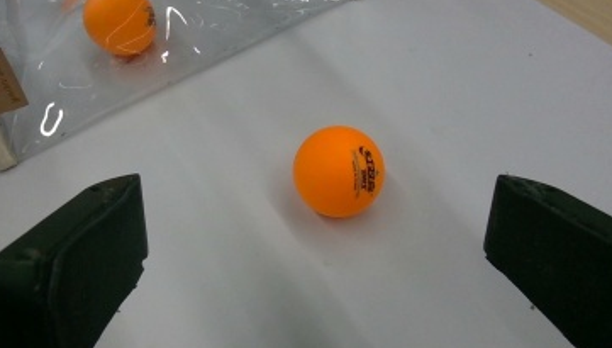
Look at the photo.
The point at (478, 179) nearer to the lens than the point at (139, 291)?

Nope

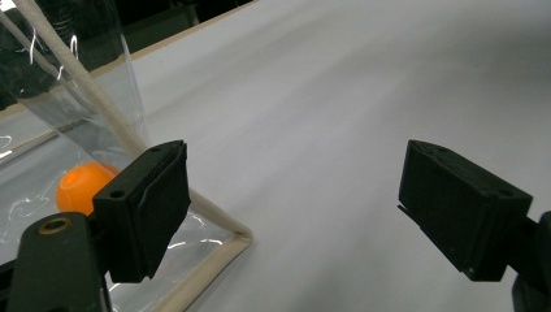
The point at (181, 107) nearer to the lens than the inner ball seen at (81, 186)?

Nope

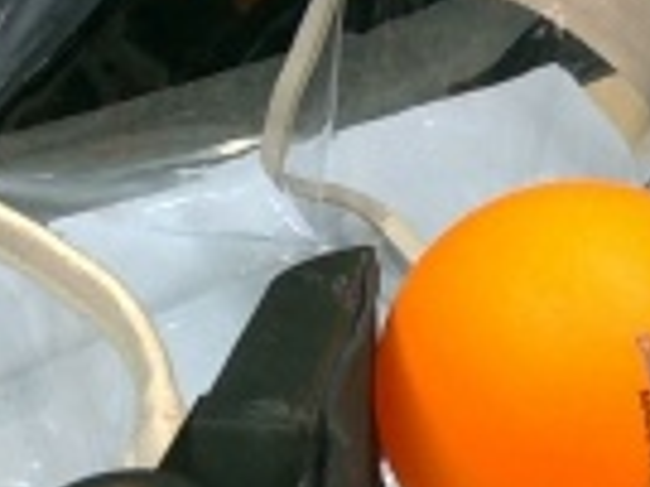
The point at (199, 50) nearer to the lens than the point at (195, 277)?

Yep

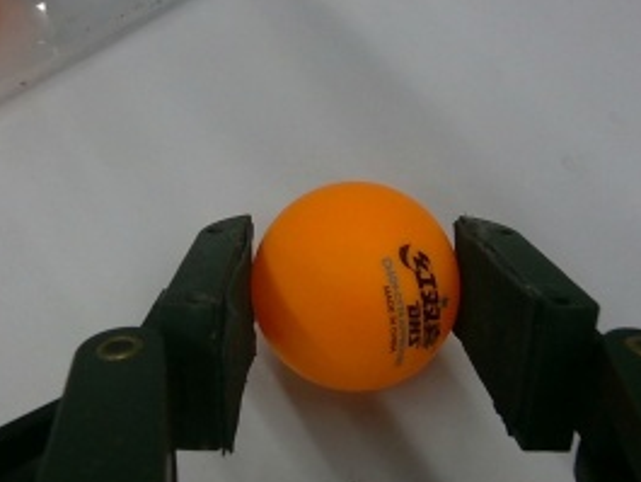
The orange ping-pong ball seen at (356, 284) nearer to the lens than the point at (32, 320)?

Yep

